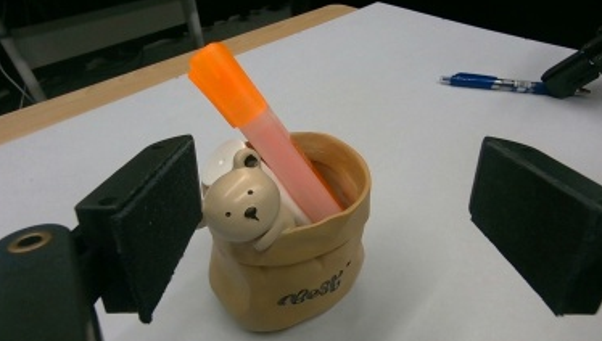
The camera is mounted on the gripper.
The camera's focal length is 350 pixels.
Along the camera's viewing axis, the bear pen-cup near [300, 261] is 14.8 centimeters out.
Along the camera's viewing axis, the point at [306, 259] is 15.0 centimeters out.
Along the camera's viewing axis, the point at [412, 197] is 25.9 centimeters out.
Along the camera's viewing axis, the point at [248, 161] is 12.9 centimeters out.
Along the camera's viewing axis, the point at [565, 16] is 70.1 centimeters out.
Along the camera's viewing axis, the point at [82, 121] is 34.3 centimeters out.
